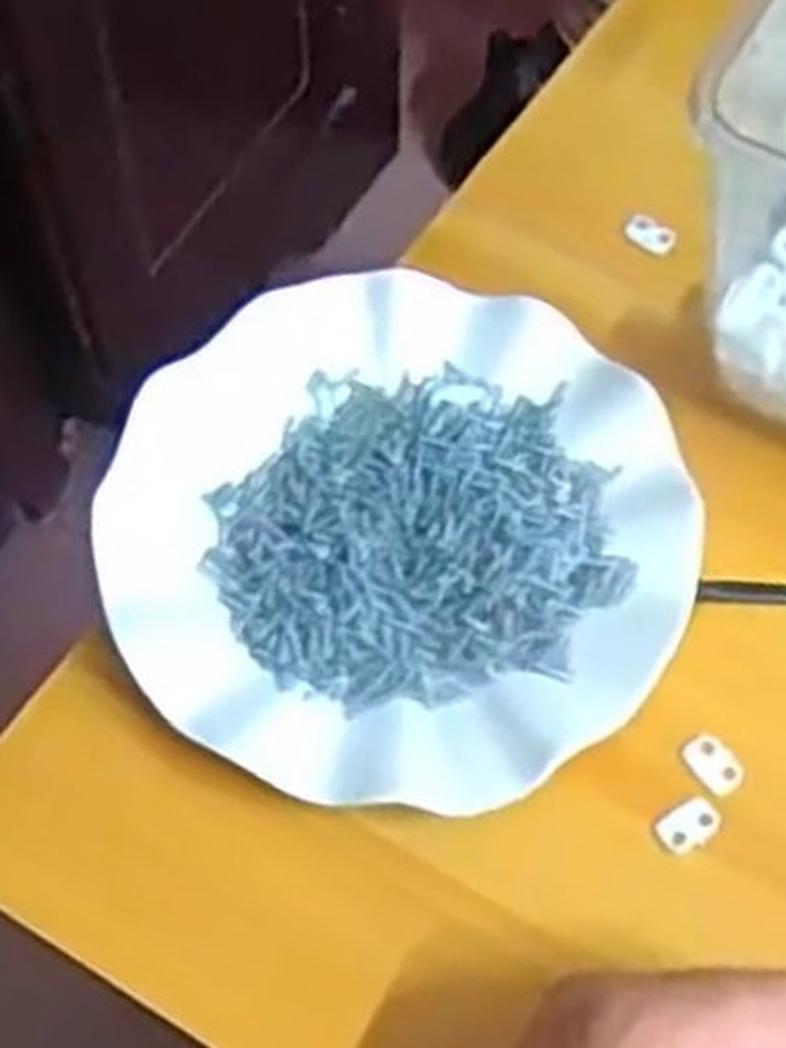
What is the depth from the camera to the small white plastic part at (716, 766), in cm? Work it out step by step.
Opposite edges: (688, 740), (736, 789)
True span across the line of sight: about 2.1 cm
Span in pixels = sqrt((736 - 688)^2 + (789 - 740)^2) = 69 px
Focal length: about 1550 px
Depth = focal length * true span / span in pixels = 1550 * 2.1 / 69 = 47.2 cm
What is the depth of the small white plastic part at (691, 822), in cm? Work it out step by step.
Opposite edges: (659, 844), (718, 809)
True span across the line of sight: about 2.1 cm
Span in pixels = sqrt((718 - 659)^2 + (844 - 809)^2) = 69 px
Depth = focal length * true span / span in pixels = 1550 * 2.1 / 69 = 47.2 cm
